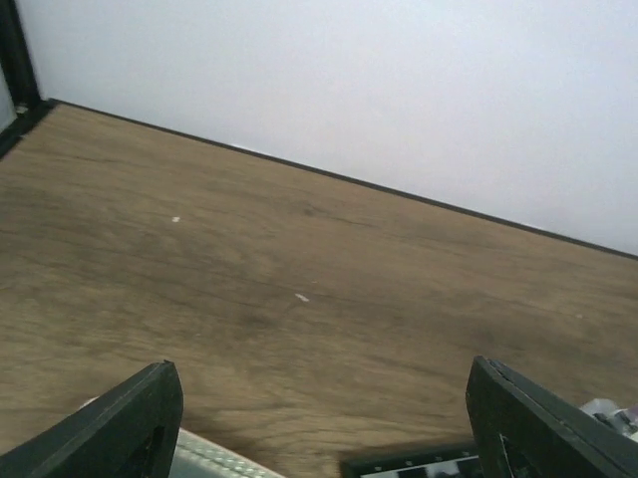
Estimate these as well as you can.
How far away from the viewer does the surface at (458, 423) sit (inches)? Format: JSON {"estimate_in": 16.2}
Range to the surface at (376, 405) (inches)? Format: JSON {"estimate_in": 15.7}
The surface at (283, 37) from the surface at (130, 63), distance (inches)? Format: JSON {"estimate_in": 8.7}
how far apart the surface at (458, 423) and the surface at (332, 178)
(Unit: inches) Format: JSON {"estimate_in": 15.1}
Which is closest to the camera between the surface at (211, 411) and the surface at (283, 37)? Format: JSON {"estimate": "surface at (211, 411)"}
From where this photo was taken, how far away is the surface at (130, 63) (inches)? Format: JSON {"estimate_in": 21.2}
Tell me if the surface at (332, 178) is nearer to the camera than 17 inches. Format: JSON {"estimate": false}
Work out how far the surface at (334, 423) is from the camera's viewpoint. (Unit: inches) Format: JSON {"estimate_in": 14.7}
